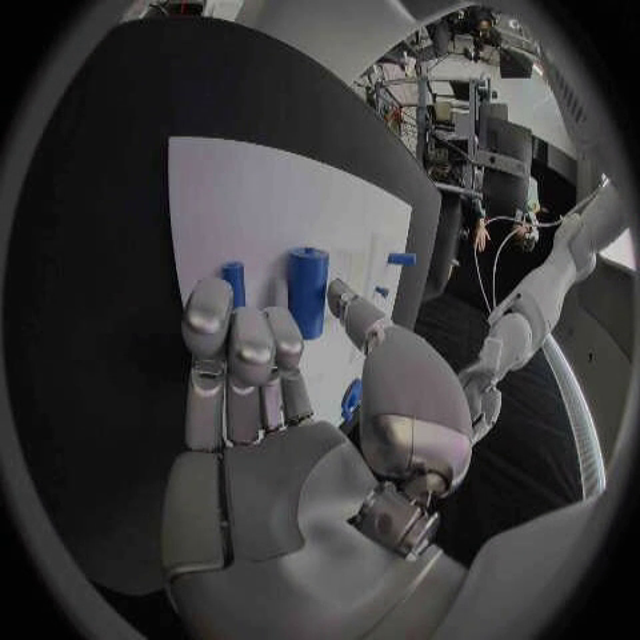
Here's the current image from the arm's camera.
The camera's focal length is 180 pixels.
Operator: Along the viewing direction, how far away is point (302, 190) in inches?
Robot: Its depth is about 5.1 inches.
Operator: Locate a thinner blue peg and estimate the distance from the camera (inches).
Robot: (235, 280), 3.9 inches
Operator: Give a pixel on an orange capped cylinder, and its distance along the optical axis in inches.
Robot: The camera can't see the orange capped cylinder from here.
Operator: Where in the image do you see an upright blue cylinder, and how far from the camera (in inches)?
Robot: (308, 288), 5.2 inches
